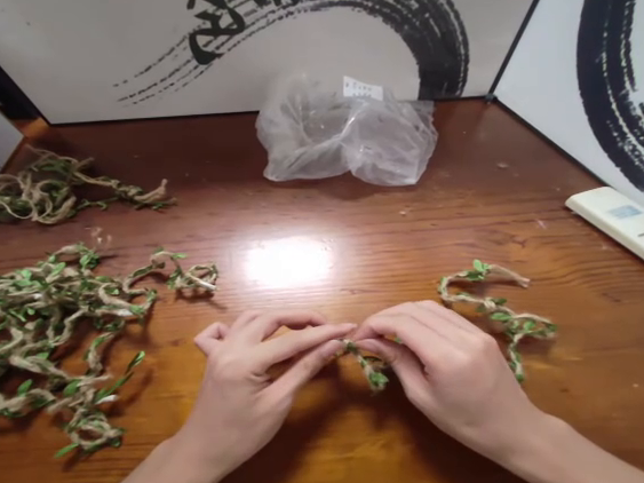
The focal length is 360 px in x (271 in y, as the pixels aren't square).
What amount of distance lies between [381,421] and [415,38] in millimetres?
593

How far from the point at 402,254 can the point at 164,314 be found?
0.777ft

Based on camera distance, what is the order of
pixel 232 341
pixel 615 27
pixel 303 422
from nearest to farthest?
pixel 232 341
pixel 303 422
pixel 615 27

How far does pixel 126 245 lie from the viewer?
14.68 inches

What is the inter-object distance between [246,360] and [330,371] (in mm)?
102

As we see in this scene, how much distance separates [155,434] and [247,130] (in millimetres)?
478

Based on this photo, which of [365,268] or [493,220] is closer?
[365,268]

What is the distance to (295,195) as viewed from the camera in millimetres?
427

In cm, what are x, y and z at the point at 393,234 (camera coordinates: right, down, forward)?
(7.4, -1.0, 38.1)

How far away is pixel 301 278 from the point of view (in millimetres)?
341

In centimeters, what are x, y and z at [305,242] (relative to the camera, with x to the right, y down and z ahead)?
(-1.8, 0.1, 37.0)

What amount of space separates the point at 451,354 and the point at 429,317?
0.112 feet

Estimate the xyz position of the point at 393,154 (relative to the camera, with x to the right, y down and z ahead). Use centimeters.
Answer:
(8.2, -13.4, 42.4)

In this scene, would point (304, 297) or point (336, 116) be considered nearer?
point (304, 297)

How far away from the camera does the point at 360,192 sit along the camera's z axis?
43.0 cm

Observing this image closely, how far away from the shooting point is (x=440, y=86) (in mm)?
574

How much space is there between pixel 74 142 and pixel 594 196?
0.68m

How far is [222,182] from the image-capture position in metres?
0.45

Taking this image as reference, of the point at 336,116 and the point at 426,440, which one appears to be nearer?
the point at 426,440

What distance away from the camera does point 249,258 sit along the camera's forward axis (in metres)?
0.36

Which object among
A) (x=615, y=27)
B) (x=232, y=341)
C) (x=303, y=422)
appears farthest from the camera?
(x=615, y=27)

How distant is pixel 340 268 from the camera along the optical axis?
13.73 inches

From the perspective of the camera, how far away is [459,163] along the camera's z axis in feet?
1.54
